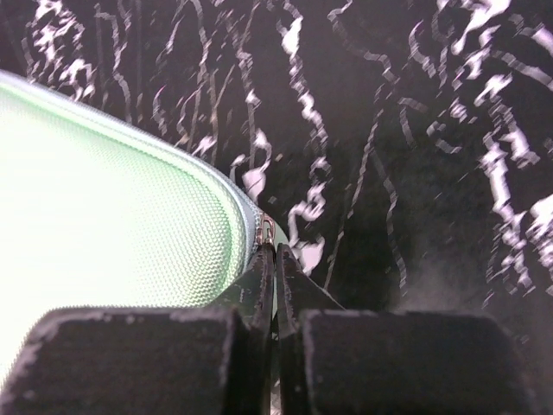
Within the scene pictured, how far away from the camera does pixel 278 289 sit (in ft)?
0.320

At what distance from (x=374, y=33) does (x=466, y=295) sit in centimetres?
17.7

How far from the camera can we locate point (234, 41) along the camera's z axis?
25.5cm

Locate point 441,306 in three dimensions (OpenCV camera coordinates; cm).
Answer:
(8.9, 5.3, 18.6)

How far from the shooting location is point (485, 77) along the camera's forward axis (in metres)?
0.205

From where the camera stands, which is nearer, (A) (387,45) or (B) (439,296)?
(B) (439,296)

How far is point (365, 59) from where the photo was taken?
0.741ft

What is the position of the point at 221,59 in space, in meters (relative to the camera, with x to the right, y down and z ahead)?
(-0.044, -0.115, 0.254)

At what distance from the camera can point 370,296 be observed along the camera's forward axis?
196mm

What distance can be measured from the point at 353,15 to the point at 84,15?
0.787ft

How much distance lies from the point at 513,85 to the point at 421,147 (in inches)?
2.55

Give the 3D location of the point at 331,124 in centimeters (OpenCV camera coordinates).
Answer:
(3.4, -5.7, 22.3)

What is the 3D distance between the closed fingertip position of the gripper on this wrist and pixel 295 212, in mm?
71

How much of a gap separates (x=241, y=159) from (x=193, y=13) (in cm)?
13.6

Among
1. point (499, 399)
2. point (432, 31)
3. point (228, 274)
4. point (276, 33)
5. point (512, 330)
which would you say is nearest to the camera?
point (499, 399)

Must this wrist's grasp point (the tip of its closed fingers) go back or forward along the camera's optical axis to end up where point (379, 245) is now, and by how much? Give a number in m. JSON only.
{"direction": "forward", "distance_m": 0.051}

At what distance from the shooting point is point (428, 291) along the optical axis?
0.189 metres

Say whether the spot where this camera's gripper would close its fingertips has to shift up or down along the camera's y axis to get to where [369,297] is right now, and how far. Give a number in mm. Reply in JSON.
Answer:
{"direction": "down", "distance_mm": 31}

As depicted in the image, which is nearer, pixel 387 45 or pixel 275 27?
pixel 387 45

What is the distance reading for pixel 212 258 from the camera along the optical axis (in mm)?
133

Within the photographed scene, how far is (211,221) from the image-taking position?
0.130 meters

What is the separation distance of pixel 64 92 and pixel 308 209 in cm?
23.8

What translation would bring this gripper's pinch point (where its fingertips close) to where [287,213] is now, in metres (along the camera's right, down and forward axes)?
(0.006, -0.018, 0.069)

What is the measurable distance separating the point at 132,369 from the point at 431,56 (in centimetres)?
24.3

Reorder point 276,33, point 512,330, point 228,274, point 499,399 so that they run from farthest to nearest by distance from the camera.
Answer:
point 276,33 > point 512,330 > point 228,274 > point 499,399

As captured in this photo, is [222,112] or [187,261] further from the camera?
[222,112]

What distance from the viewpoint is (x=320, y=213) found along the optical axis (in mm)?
213
